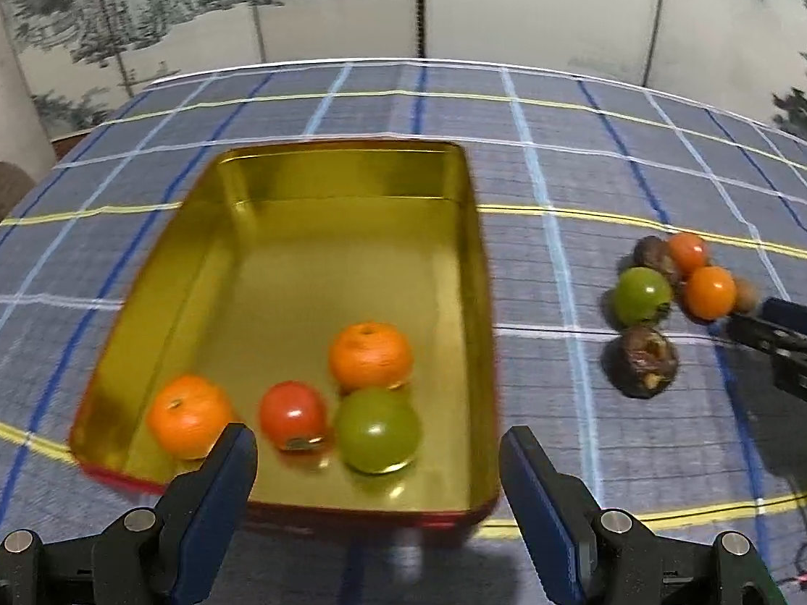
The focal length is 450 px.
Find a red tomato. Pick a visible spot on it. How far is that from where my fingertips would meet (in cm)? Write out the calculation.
Where the fingertips would meet: at (373, 429), depth ~ 13.1 cm
Red tomato: at (291, 415), depth ~ 18.4 cm
Forward = object depth - fingertip depth = 18.4 - 13.1 = 5.3 cm
Right of the fingertips ~ -3.5 cm
Down from the fingertips ~ 0.8 cm
Straight-line distance = sqrt(forward**2 + right**2 + down**2) = sqrt(5.3**2 + (-3.5)**2 + 0.8**2) = 6.4 cm
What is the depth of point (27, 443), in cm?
20.1
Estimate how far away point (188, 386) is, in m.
0.188
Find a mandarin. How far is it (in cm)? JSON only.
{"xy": [189, 415], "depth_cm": 18.0}
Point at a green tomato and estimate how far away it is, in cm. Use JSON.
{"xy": [377, 430], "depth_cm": 17.3}
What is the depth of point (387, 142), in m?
0.284
